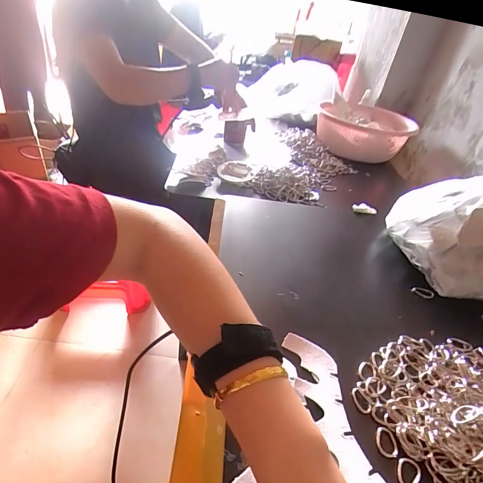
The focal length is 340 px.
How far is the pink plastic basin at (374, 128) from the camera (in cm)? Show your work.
Opposite edges: (320, 105), (417, 134)
Physical span ≈ 29.0 cm
Span in pixels = √((417 − 320)² + (134 − 105)²) = 101 px
Depth = focal length × physical span ÷ span in pixels = 340 × 29.0 ÷ 101 = 97.6 cm
